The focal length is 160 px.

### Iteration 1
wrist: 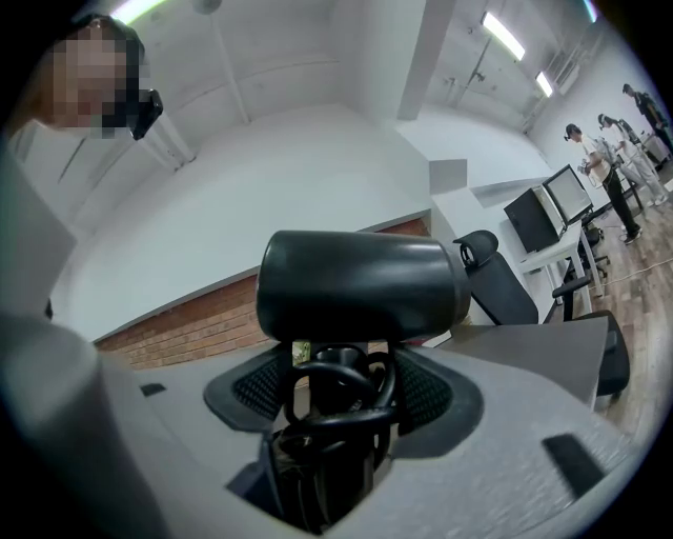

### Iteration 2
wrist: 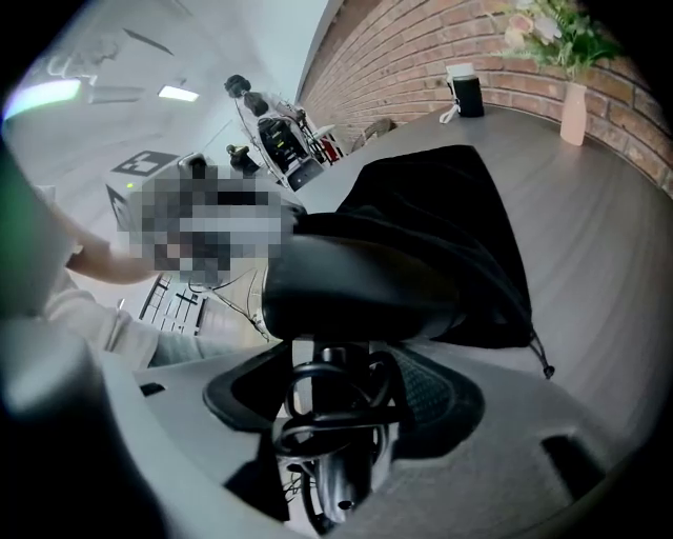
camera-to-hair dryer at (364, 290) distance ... 9 cm
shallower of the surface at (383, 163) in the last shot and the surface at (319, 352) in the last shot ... the surface at (319, 352) in the last shot
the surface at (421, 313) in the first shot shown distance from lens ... 9 cm
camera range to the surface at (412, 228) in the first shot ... 101 cm
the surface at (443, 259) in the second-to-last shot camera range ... 9 cm
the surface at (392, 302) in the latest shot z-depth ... 9 cm
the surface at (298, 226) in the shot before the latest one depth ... 84 cm
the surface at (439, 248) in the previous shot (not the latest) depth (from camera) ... 10 cm
